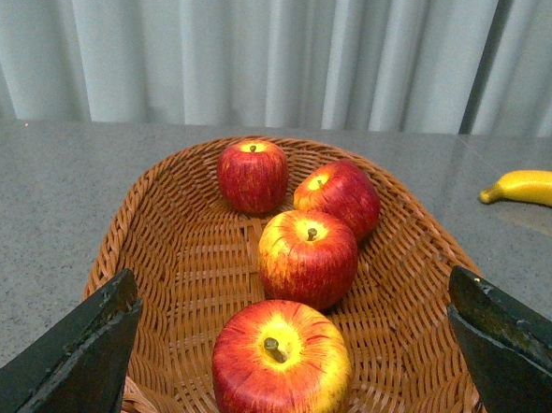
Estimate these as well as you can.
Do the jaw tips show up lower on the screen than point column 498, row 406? no
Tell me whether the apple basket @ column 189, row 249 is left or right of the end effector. left
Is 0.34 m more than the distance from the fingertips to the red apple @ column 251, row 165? yes
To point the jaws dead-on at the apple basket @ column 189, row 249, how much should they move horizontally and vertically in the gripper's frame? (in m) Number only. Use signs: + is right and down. -0.065, 0.141
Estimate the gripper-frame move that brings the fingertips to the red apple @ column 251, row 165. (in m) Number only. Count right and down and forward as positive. -0.009, 0.078, 0.230
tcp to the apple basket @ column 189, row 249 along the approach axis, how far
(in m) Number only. 0.188
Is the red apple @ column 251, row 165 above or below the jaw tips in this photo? above
